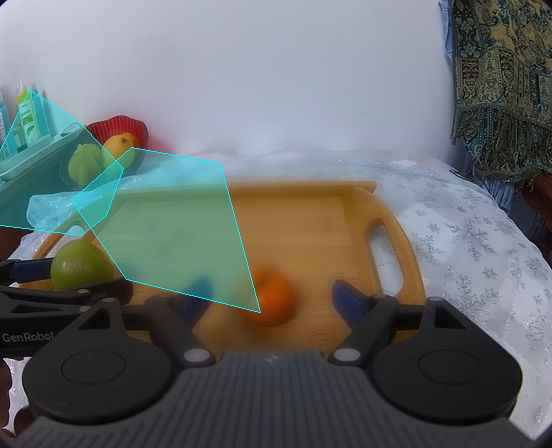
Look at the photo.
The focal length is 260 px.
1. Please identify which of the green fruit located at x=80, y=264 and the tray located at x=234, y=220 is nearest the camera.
the green fruit
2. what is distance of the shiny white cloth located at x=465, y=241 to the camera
22.8 cm from the camera.
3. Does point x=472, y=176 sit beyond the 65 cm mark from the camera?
no
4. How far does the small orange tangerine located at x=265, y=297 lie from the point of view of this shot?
Looks like 15.4 cm.
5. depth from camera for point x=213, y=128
About 56.9 cm from the camera.
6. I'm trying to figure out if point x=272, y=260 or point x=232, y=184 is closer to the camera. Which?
That's point x=272, y=260.
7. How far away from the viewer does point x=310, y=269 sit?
About 20.8 cm.
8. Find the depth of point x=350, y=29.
Around 41.4 cm.
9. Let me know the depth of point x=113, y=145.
The depth is 39.9 cm.
